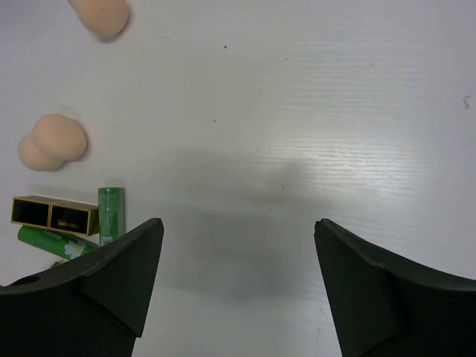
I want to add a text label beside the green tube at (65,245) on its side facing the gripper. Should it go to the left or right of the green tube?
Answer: right
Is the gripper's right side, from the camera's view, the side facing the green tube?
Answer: no
